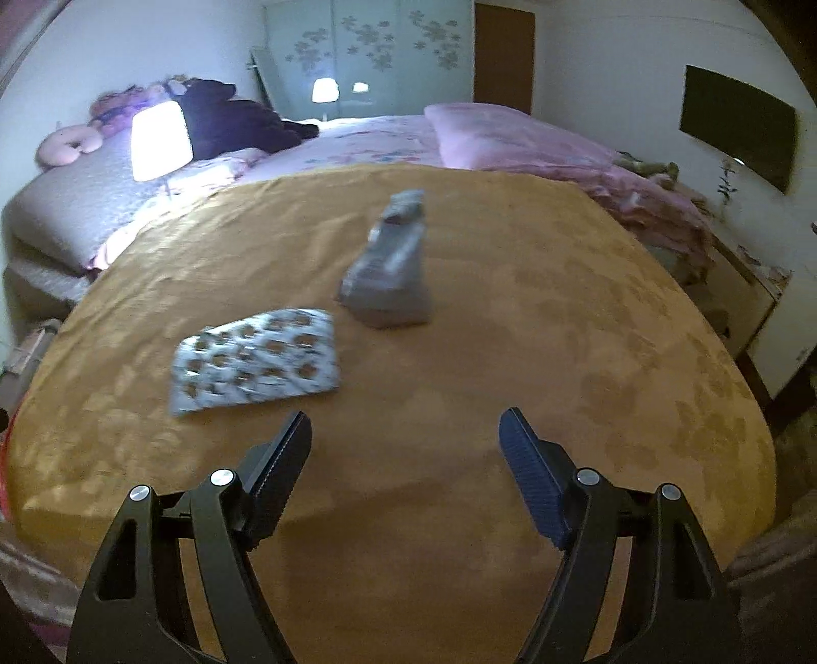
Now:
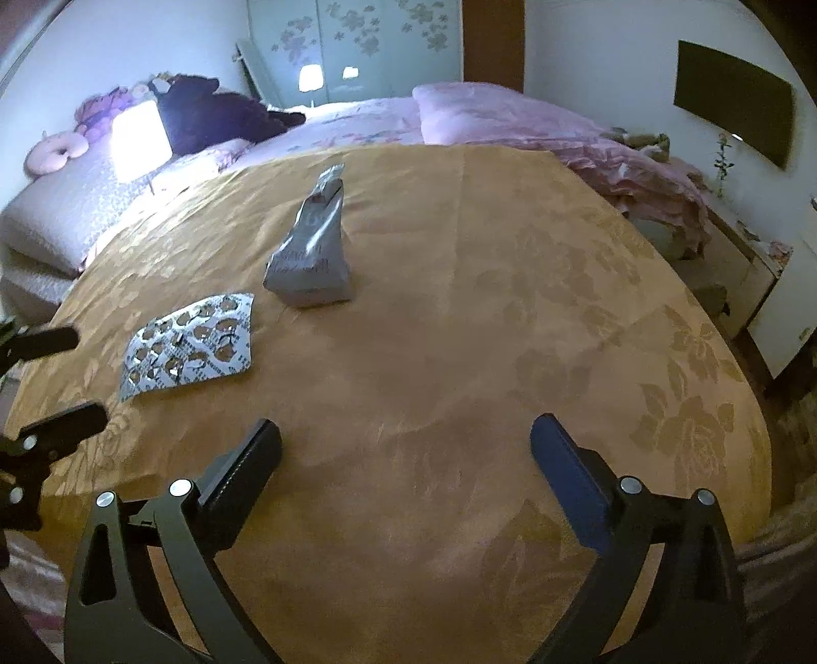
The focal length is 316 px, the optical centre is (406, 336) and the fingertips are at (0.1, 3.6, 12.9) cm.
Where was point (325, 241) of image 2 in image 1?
[409, 263]
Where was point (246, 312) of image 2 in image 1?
[326, 329]
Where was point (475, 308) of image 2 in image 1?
[542, 334]
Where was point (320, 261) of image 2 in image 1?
[404, 283]
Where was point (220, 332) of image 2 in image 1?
[297, 348]
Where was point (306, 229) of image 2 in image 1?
[383, 249]
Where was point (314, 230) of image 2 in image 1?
[392, 251]
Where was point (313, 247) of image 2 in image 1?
[395, 268]
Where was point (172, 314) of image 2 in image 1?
[231, 325]
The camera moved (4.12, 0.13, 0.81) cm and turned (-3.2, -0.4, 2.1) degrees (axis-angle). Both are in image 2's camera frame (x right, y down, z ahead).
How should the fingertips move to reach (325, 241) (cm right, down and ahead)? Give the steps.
Same point in image 1: (409, 263)
Lens distortion: small
With the camera's turn undone = (409, 263) rotated by (3.2, 0.4, -2.1) degrees = (408, 244)
Shift in x = 408 - 325 = 83 px
Pixels from centre = 408 - 406 = 2 px
Depth = (focal length * move right - pixels from centre * move ahead) / shift = (316 * 4.12 - 2 * 0.81) / 83 = (1301.92 - 1.62) / 83 = 1300.3 / 83 = 15.7 cm
Right of the camera ~ -4.3 cm
Down from the camera ~ -5.0 cm
Offset = (right, down, depth) - fingertips = (-4.3, -5.0, 15.7) - (0.1, 3.6, 12.9) = (-4.4, -8.6, 2.8) cm
Between the fingers? no
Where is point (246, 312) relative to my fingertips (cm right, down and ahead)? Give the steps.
Same point in image 1: (326, 329)
Lens distortion: too large to triangulate
Depth by eye ~ 14.4 cm
Right of the camera ~ -8.1 cm
Down from the camera ~ -1.2 cm
Offset = (right, down, depth) - fingertips = (-8.1, -1.2, 14.4) - (0.1, 3.6, 12.9) = (-8.2, -4.8, 1.5) cm
Between the fingers? no
